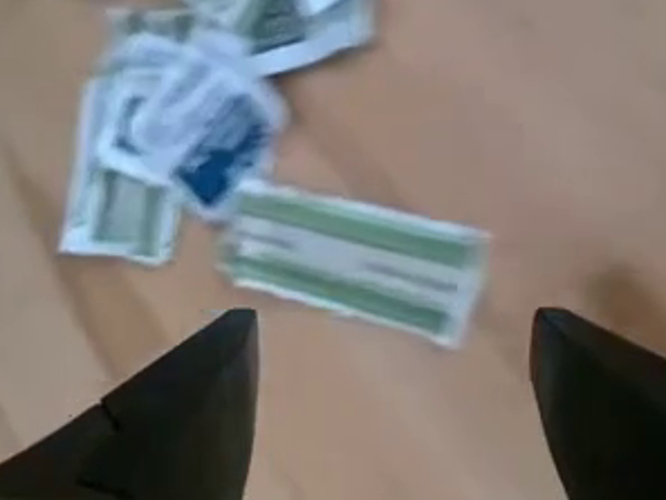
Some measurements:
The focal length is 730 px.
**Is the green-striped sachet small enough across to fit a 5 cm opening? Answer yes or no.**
yes

